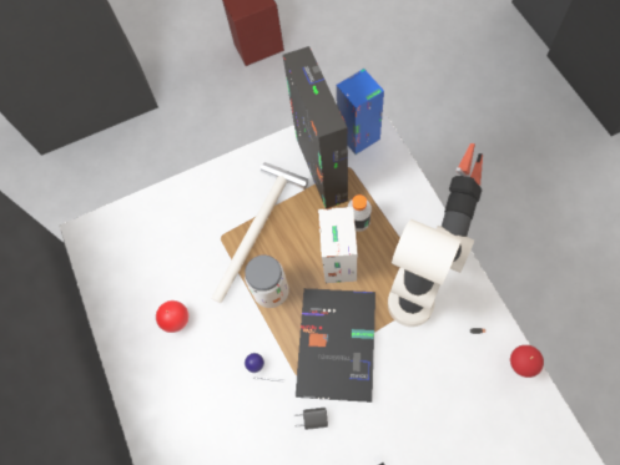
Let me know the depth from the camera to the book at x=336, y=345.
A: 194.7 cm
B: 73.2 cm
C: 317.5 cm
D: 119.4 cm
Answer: D
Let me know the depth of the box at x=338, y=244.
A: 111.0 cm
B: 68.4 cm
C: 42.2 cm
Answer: A
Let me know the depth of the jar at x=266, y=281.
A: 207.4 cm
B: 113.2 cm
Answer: B
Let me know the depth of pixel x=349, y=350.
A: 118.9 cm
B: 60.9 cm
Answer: A
